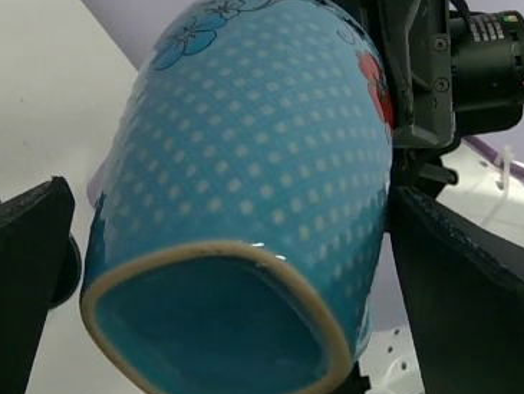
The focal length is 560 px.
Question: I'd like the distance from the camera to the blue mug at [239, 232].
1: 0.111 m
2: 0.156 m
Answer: 1

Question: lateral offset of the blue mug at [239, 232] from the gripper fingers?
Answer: right: 0.004 m

